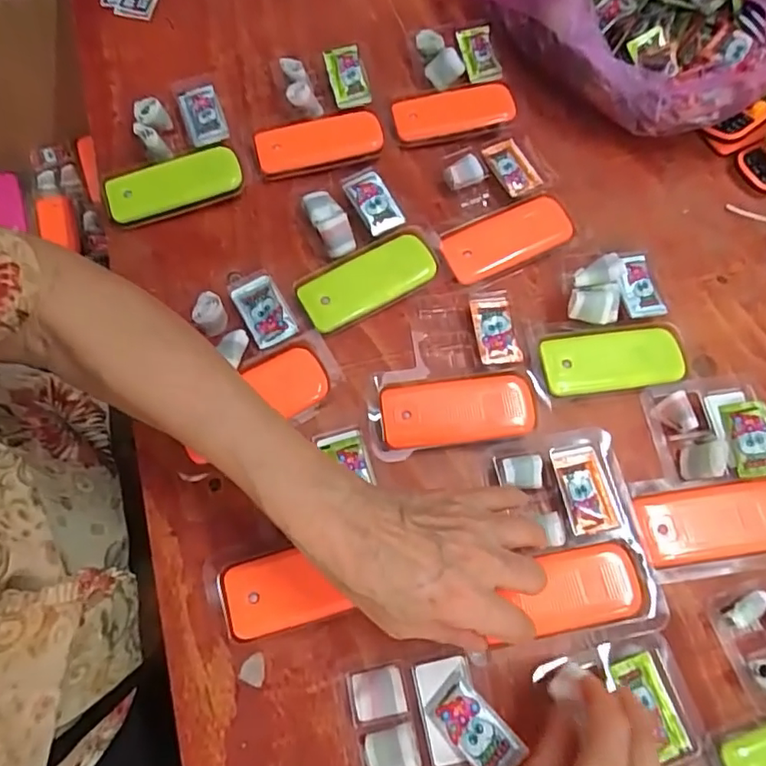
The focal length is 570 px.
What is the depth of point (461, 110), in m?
0.489
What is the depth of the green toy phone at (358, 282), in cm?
43.3
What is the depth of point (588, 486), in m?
0.375
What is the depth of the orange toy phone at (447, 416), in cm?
39.8
